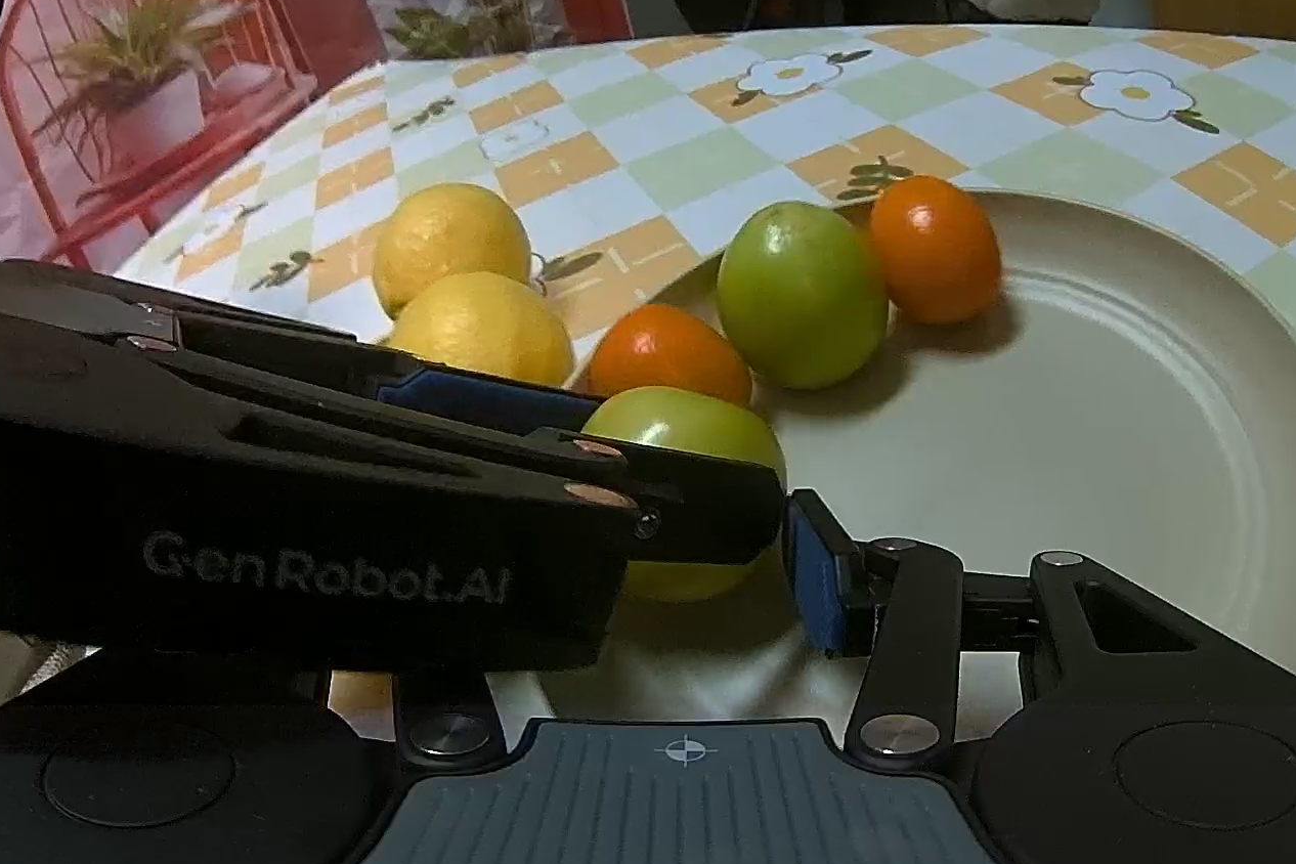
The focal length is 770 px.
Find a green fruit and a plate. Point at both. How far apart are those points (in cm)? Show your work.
Green fruit: at (800, 278), depth ≈ 18.4 cm
Plate: at (1134, 413), depth ≈ 16.7 cm
Offset in the image plane ≈ 9.1 cm
Depth offset = 18.4 − 16.7 = 1.7 cm
Total distance = √(offset in the image plane² + depth offset²) = √(9.1² + 1.7²) = 9.3 cm
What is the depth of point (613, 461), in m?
0.105
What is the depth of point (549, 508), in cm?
7.3
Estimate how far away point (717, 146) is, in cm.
34.1
